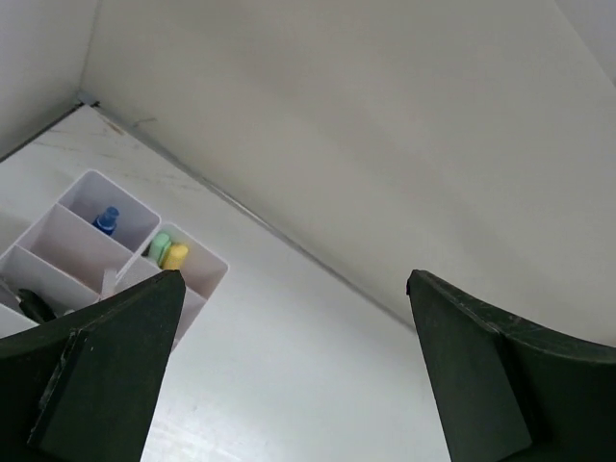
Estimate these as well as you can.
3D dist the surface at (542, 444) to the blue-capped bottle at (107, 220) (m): 0.43
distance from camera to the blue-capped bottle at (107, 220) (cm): 41
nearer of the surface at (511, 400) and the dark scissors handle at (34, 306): surface at (511, 400)
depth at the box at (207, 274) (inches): 19
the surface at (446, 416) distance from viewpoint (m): 0.11
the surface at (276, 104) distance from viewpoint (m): 0.60
